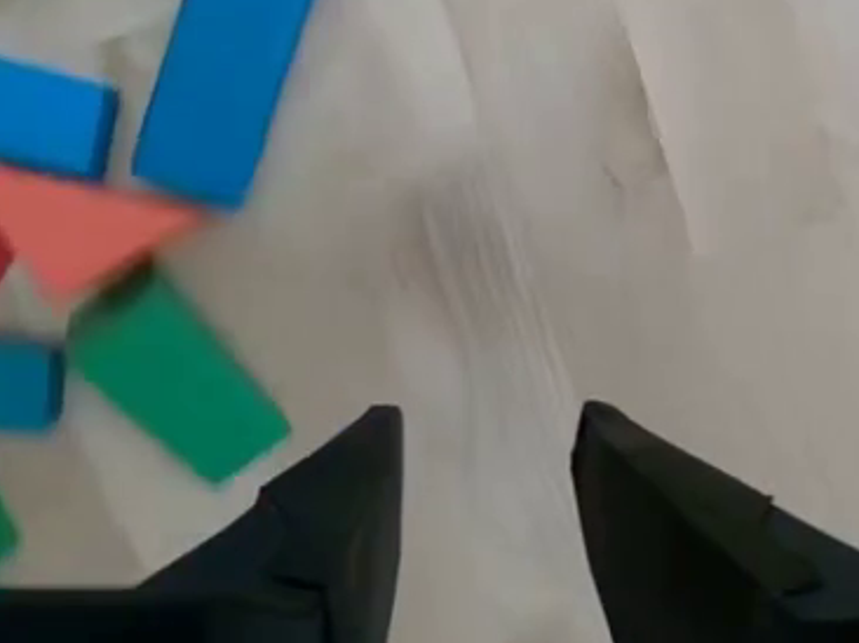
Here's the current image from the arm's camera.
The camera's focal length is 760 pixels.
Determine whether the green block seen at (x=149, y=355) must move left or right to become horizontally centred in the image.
right
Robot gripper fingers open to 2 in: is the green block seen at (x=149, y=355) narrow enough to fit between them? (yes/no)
yes
